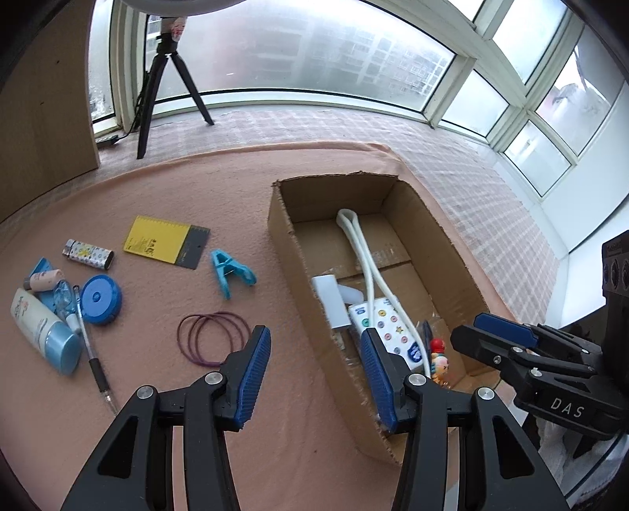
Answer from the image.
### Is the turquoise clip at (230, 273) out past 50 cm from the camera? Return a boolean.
false

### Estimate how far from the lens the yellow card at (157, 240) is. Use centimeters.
20.9

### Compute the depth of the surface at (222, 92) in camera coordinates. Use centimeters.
37.7

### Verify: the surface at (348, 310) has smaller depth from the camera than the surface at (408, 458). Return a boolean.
false

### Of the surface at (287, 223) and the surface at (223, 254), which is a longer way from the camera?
surface at (223, 254)

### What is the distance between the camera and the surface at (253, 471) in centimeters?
13.6

